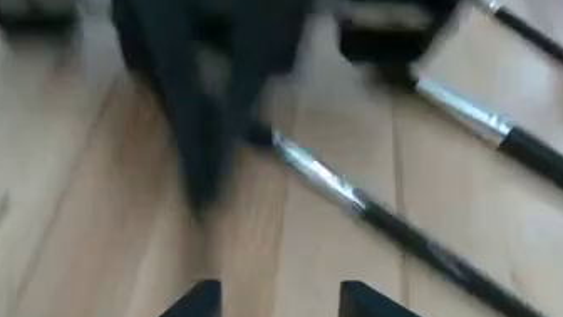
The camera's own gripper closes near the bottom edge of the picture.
The gap from the gripper tips to the silver ferrule at column 486, row 123 is around 18.2 centimeters.
The gap from the gripper tips to the handle at column 520, row 146 is around 18.1 centimeters.
